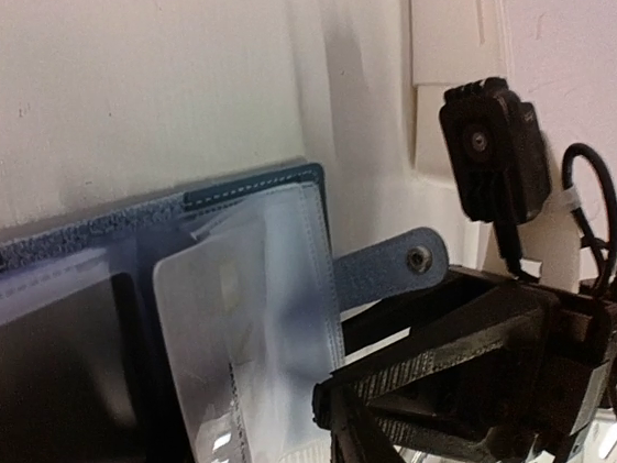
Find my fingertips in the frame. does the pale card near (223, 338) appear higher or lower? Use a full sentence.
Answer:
The pale card near (223, 338) is higher in the frame.
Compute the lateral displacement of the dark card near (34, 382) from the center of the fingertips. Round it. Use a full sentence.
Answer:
The TCP must translate sideways to align with the dark card near (34, 382), by 0.05 metres left.
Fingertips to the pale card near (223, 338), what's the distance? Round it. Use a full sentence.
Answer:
From the end effector fingertips to the pale card near (223, 338) it is 0.03 metres.
